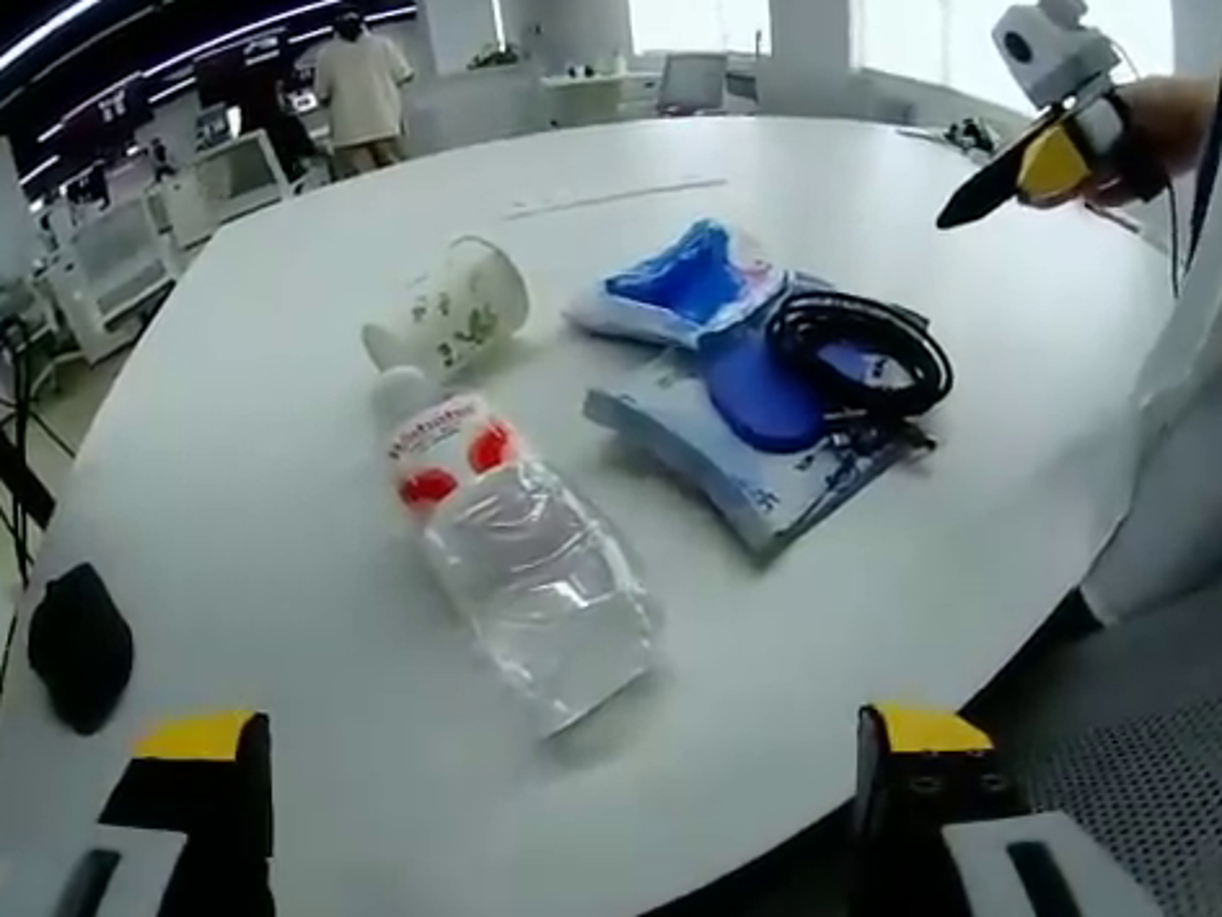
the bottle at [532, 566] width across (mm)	50
